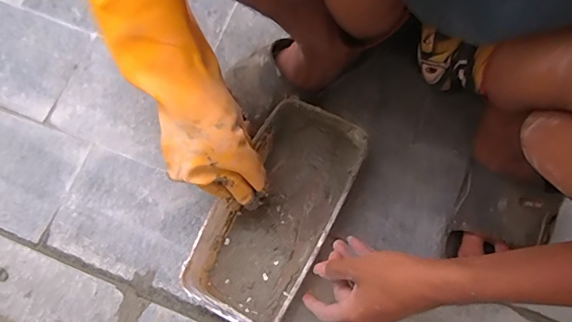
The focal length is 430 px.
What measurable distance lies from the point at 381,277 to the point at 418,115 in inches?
10.60

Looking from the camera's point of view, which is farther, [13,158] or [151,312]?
[13,158]

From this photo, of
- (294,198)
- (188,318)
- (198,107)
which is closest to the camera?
(198,107)

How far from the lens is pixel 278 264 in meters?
0.504

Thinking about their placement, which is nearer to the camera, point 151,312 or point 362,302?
point 362,302

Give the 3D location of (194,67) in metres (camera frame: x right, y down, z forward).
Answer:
(-0.082, -0.083, 0.391)

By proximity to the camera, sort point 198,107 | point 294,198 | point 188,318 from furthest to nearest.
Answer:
point 294,198 → point 188,318 → point 198,107

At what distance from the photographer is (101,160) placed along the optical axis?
21.95 inches

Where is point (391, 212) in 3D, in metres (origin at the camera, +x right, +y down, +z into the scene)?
(0.130, 0.065, 0.527)

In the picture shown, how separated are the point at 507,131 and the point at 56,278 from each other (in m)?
0.535

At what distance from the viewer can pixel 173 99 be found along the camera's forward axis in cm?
39.2

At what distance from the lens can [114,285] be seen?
0.495m

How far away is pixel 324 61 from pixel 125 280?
0.355 metres

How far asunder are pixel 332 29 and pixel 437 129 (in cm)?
19.6

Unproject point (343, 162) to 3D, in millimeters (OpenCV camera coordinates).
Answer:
(72, 3, 541)

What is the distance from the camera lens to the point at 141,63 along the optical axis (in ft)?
1.269

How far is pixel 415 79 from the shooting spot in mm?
573

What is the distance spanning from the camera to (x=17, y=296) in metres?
0.487

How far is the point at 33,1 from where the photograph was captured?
64.1cm

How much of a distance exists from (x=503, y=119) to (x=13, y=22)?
66.6 centimetres

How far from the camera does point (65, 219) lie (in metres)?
0.531

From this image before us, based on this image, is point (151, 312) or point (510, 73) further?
point (151, 312)

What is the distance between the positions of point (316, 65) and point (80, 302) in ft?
1.289
